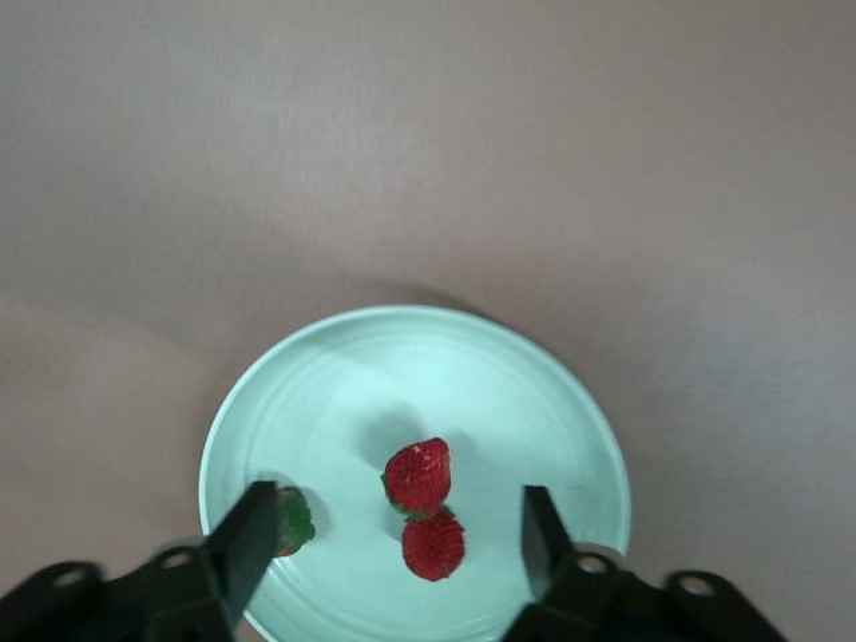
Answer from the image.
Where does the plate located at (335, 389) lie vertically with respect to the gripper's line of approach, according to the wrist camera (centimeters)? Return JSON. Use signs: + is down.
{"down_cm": -2.5}
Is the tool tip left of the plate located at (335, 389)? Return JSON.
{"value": false}
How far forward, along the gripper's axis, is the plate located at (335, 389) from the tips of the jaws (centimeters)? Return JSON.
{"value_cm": 8.5}
